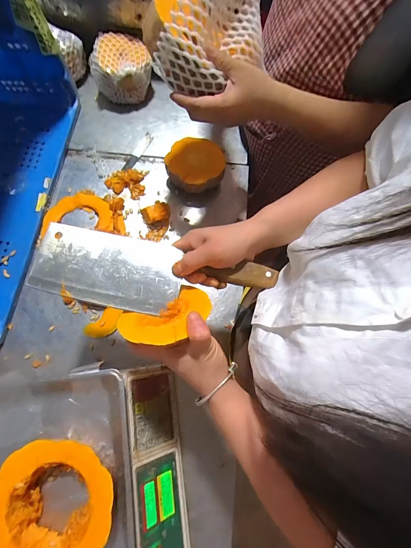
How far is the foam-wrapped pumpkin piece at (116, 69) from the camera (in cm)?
64.9
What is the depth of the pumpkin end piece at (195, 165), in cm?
60.4
